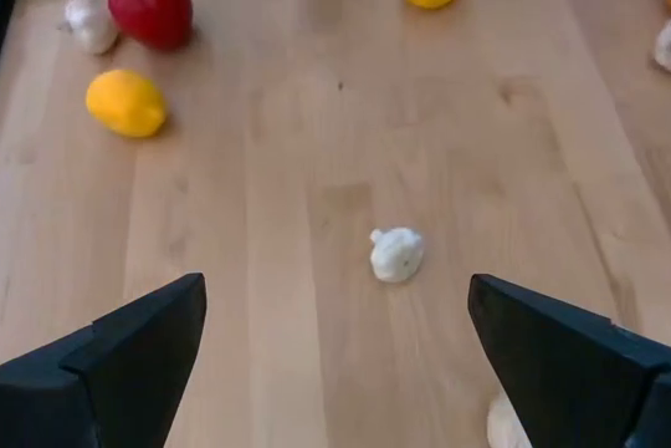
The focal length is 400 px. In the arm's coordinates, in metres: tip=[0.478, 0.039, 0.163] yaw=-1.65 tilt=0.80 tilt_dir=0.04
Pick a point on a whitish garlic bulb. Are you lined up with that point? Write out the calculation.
Whitish garlic bulb: at (498, 427)
Going straight down, the gripper lands at: (355, 365)
Error right in the picture ≈ 0.073 m
Error up in the picture ≈ -0.034 m
Picture right, in the arm's axes = (cos(yaw), sin(yaw)) = (cos(-1.65), sin(-1.65)) = (-0.079, -0.997)
Picture up, in the arm's axes = (-sin(yaw), cos(yaw)) = (0.997, -0.079)
Move = error right · picture right + error up · picture up = 0.073 · (-0.079, -0.997) + (-0.034) · (0.997, -0.079) = (-0.040, -0.070) m
Goal = tip + move = (0.478, 0.039) + (-0.040, -0.070) = (0.438, -0.031) m
Length of the move = √((-0.040)² + (-0.070)²) = 0.081 m
Lined up (within 0.02 m)? 0.081 ≥ 0.02, so no
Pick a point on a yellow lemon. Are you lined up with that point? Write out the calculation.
Yellow lemon: at (123, 97)
Going straight down, the gripper lands at: (355, 365)
Error right in the picture ≈ -0.163 m
Error up in the picture ≈ 0.191 m
Picture right, in the arm's axes = (cos(yaw), sin(yaw)) = (cos(-1.65), sin(-1.65)) = (-0.079, -0.997)
Picture up, in the arm's axes = (-sin(yaw), cos(yaw)) = (0.997, -0.079)
Move = error right · picture right + error up · picture up = -0.163 · (-0.079, -0.997) + 0.191 · (0.997, -0.079) = (0.203, 0.147) m
Goal = tip + move = (0.478, 0.039) + (0.203, 0.147) = (0.681, 0.186) m
Length of the move = √(0.203² + 0.147²) = 0.251 m
Lined up (within 0.02 m)? 0.251 ≥ 0.02, so no
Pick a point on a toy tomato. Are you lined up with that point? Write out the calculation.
Toy tomato: at (154, 20)
Going straight down, the gripper lands at: (355, 365)
Error right in the picture ≈ -0.149 m
Error up in the picture ≈ 0.270 m
Picture right, in the arm's axes = (cos(yaw), sin(yaw)) = (cos(-1.65), sin(-1.65)) = (-0.079, -0.997)
Picture up, in the arm's axes = (-sin(yaw), cos(yaw)) = (0.997, -0.079)
Move = error right · picture right + error up · picture up = -0.149 · (-0.079, -0.997) + 0.270 · (0.997, -0.079) = (0.281, 0.127) m
Goal = tip + move = (0.478, 0.039) + (0.281, 0.127) = (0.759, 0.166) m
Length of the move = √(0.281² + 0.127²) = 0.308 m
Lined up (within 0.02 m)? 0.308 ≥ 0.02, so no
